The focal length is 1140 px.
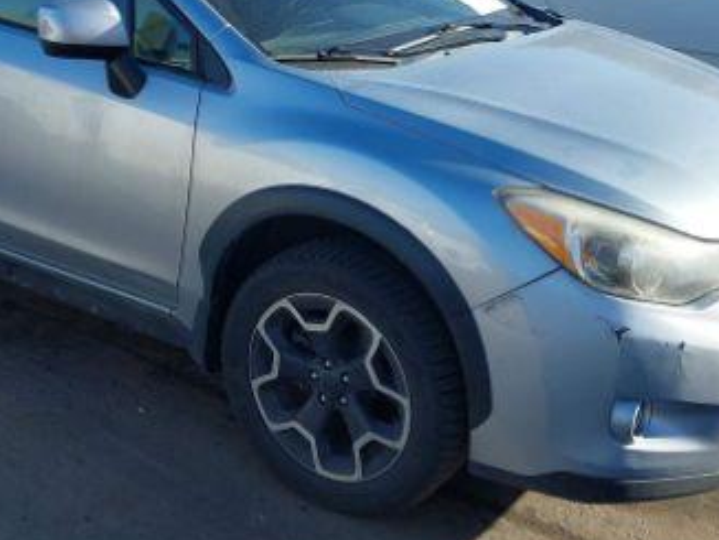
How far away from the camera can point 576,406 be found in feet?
9.11

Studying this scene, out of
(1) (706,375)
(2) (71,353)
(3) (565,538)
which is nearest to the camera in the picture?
(1) (706,375)

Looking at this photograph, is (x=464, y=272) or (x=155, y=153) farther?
(x=155, y=153)

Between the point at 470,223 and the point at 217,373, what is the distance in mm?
1356

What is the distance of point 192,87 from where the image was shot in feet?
10.7

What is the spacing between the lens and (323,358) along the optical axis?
3168mm

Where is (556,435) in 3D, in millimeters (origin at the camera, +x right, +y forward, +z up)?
(472, 2824, -395)

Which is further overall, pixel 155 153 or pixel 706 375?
pixel 155 153

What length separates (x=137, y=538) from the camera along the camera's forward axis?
3144 mm

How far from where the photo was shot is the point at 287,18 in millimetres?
3493

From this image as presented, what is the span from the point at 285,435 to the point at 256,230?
598 millimetres

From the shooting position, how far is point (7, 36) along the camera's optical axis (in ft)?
12.0

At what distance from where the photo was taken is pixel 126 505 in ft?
10.8

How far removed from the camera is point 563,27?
411 cm

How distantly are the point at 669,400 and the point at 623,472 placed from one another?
0.21 meters

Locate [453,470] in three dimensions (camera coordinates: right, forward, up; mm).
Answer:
(245, 3091, -528)

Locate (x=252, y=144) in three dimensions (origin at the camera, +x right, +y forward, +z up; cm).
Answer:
(-30, 313, 35)

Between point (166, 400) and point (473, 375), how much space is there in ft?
4.49

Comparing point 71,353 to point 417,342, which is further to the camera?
point 71,353

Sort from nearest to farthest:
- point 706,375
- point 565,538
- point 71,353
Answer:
point 706,375 → point 565,538 → point 71,353

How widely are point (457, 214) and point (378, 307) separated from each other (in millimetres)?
335

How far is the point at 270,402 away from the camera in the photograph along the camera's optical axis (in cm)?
333

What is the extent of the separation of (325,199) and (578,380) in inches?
31.1
